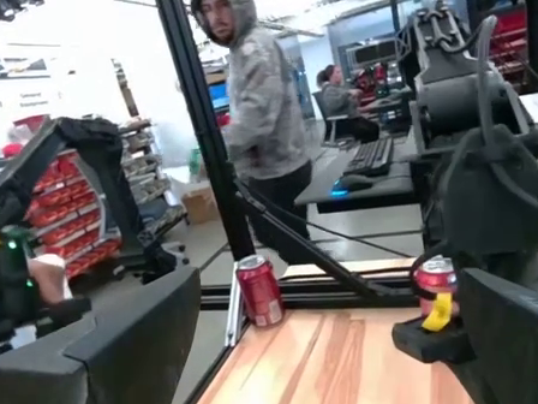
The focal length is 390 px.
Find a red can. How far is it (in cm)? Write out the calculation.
Location: (258, 284)
Edge pixels: (250, 256), (270, 325)
Size in the image = sqrt((270 - 250)**2 + (325 - 256)**2) = 72 px
Actual size ~ 12.7 cm
Distance from the camera = focal length * actual size / size in the image = 390 * 12.7 / 72 = 68.8 cm
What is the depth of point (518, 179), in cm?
22.8
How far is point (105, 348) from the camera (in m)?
0.06
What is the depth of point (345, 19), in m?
4.56
